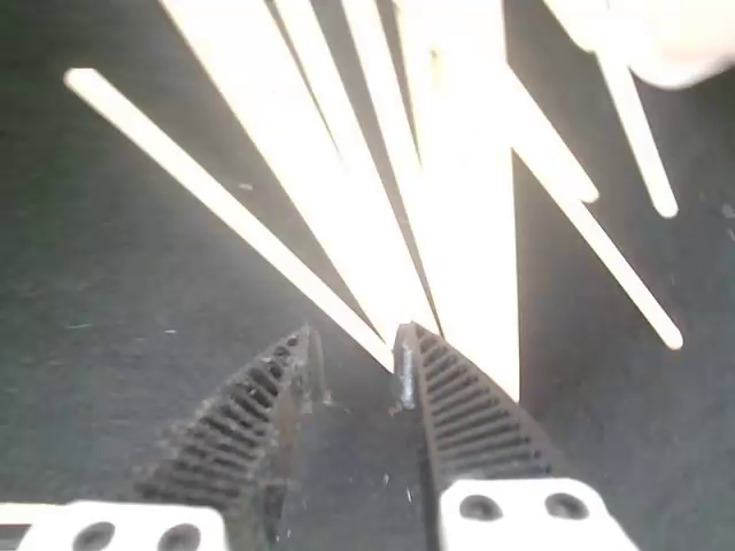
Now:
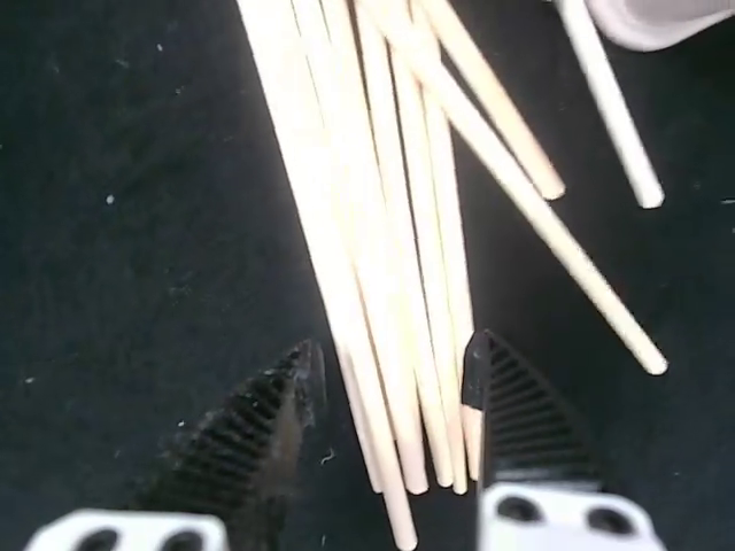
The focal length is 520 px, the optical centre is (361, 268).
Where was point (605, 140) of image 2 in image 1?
[632, 165]
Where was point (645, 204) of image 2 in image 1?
[663, 213]
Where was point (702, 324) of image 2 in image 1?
[710, 320]
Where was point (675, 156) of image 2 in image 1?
[688, 179]
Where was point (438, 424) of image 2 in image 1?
hidden
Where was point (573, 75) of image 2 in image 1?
[607, 113]
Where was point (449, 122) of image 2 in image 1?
[509, 147]
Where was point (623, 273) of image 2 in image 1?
[645, 274]
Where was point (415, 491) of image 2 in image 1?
hidden
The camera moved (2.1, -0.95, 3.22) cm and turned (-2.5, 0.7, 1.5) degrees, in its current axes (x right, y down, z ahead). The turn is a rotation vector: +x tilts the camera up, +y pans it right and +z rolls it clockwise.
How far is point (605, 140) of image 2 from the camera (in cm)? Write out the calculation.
Same point in image 1: (632, 165)
Lens distortion: small
Corrected for the turn = (632, 165) rotated by (2.5, -0.7, -1.5) degrees = (624, 135)
Shift in x = 624 - 605 = 19 px
Pixels from centre = 624 - 361 = 263 px
Depth = (focal length * move right - pixels from centre * move ahead) / shift = (520 * 2.1 - 263 * 3.22) / 19 = (1092 - 846.86) / 19 = 245.14 / 19 = 12.9 cm
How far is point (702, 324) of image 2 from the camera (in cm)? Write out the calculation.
Same point in image 1: (710, 320)
Lens distortion: small
Corrected for the turn = (710, 320) rotated by (2.5, -0.7, -1.5) degrees = (701, 288)
Shift in y = 288 - 324 = -36 px
Pixels from centre = 288 - 268 = 20 px
Depth = (focal length * move down - pixels from centre * move ahead) / shift = (520 * (-0.95) - 20 * 3.22) / (-36) = (-494 - 64.4) / (-36) = -558.4 / (-36) = 15.5 cm
